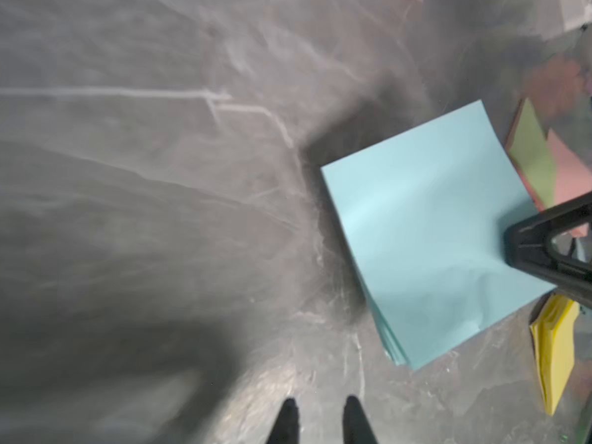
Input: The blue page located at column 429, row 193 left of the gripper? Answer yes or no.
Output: no
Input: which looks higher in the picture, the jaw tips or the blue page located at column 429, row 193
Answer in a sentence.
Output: In the picture, the blue page located at column 429, row 193 appears higher than the jaw tips.
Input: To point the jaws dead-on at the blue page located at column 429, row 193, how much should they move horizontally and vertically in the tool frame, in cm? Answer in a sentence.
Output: To center the blue page located at column 429, row 193 on the tool axis, the gripper moves 4.4 cm right and 3.5 cm up.
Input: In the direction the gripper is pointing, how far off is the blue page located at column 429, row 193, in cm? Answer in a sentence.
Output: Depth-wise, along the approach, the blue page located at column 429, row 193 lies in front of the fingers by 7.2 cm.
